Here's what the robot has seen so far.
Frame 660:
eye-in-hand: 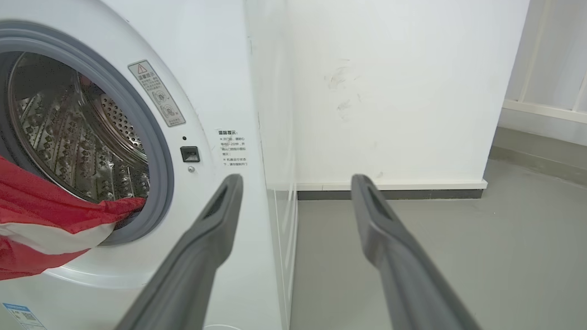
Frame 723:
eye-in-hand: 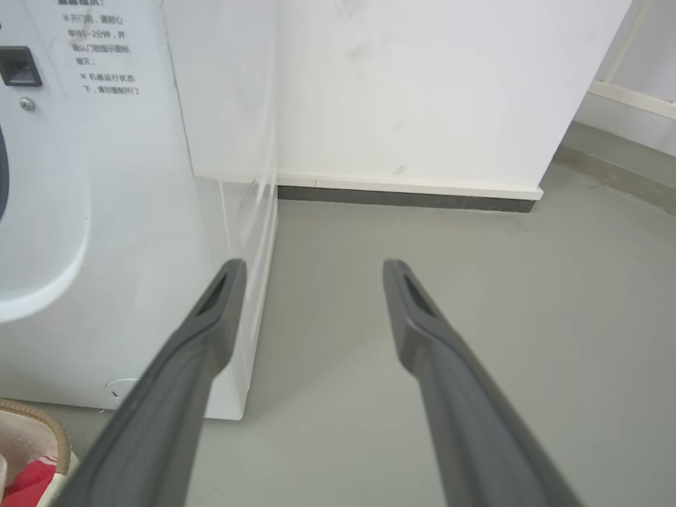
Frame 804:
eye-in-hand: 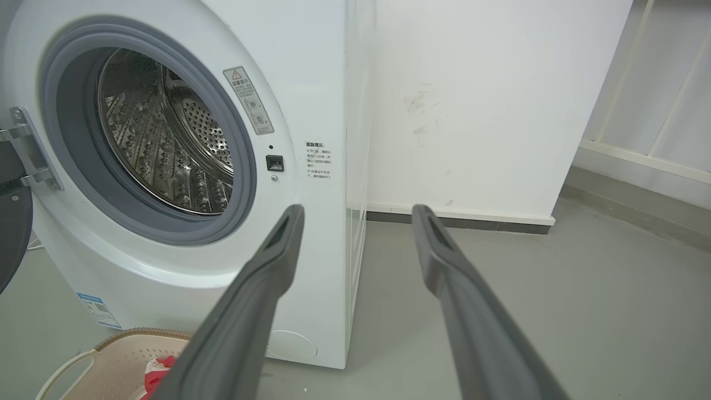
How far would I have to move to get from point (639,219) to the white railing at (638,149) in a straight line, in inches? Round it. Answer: 13 inches
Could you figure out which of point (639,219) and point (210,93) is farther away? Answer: point (639,219)
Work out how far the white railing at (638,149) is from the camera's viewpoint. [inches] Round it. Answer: 46 inches
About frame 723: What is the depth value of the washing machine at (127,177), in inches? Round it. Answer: 8 inches
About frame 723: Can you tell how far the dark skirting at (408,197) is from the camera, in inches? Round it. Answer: 37 inches
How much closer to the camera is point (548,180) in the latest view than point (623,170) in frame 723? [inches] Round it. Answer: 8 inches
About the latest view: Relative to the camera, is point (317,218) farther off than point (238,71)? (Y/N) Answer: Y
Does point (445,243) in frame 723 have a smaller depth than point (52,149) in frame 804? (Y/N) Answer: N
